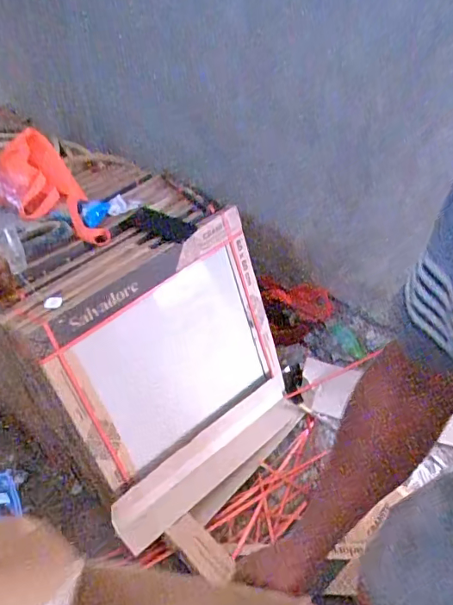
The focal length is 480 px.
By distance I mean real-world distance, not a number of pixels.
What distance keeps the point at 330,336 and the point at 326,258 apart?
24.1 centimetres

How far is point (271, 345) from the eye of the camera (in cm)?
133.6

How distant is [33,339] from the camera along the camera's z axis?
85.5 centimetres

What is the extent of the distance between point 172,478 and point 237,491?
0.16 metres

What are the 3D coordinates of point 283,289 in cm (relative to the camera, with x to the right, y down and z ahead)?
(16.5, -3.9, 139.2)

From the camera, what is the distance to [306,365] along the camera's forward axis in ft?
4.63

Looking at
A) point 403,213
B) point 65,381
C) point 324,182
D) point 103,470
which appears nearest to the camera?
point 65,381

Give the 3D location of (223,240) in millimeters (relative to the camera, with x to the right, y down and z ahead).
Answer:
(-7, -147, 1138)

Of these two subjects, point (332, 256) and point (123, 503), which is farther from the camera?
point (332, 256)

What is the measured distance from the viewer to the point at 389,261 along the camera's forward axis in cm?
144.4

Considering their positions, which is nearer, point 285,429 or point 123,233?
point 123,233

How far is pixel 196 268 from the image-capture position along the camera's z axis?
1130 mm

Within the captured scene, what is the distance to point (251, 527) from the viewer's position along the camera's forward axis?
109.6 centimetres

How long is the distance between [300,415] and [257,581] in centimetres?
42.9

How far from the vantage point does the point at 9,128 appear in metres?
1.20

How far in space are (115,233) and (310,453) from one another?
71.8 centimetres

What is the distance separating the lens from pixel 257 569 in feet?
3.40

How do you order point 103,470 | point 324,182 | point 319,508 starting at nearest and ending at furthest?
point 103,470
point 319,508
point 324,182

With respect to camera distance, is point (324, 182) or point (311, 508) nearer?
point (311, 508)

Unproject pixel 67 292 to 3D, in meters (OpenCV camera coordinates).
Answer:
(-0.311, -0.019, 0.945)

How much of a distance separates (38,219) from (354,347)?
92.6 centimetres

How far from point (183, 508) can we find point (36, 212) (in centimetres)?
75.5

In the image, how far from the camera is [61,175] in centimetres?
110.5
